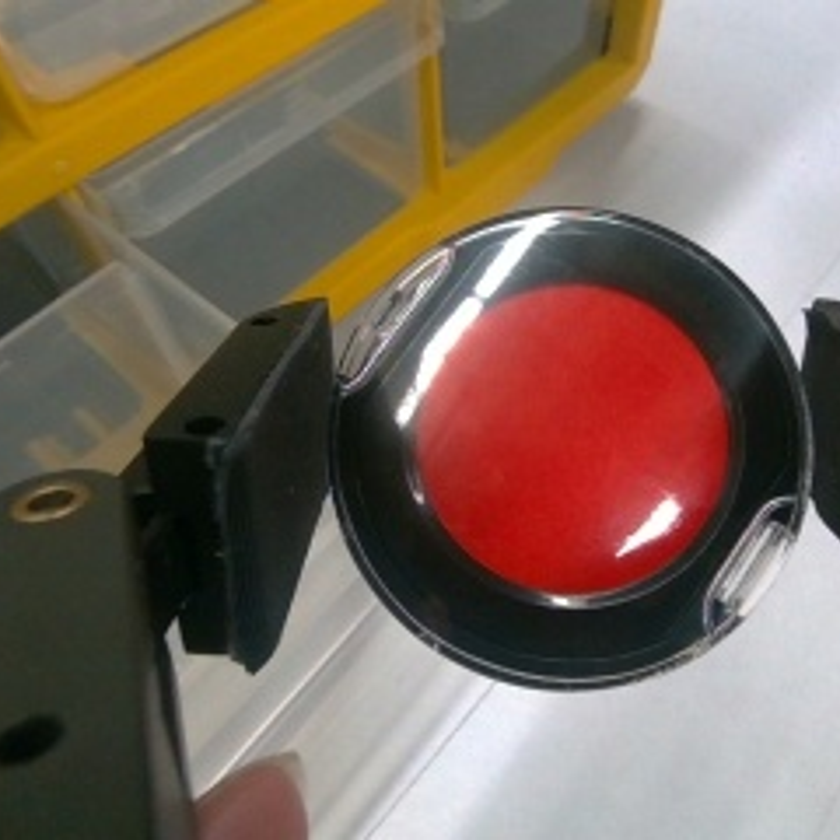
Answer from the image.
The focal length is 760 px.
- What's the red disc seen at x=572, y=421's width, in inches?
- Somewhere near 1.5 in.
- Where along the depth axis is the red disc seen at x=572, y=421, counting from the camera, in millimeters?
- Around 92 mm.
